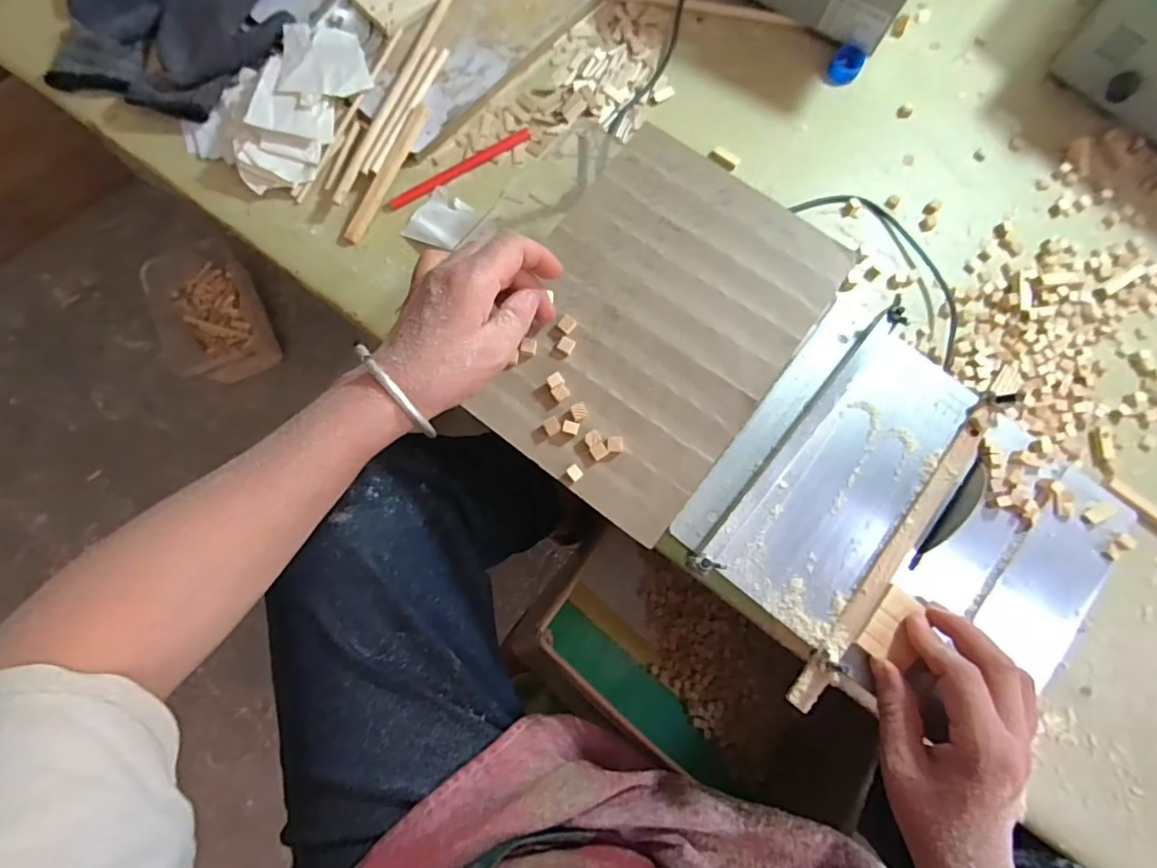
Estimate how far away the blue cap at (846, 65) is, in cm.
56.4
